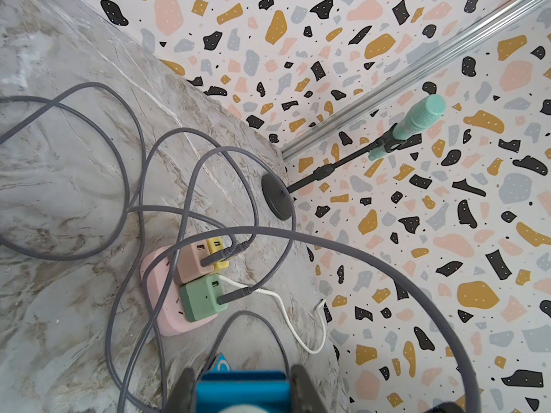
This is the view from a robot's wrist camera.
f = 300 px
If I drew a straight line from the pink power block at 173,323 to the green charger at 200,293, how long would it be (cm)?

Close to 4.3 cm.

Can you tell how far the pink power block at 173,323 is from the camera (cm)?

The depth is 33.4 cm.

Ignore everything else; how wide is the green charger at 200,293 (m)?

0.049 m wide.

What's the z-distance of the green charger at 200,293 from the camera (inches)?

About 13.1 in from the camera.

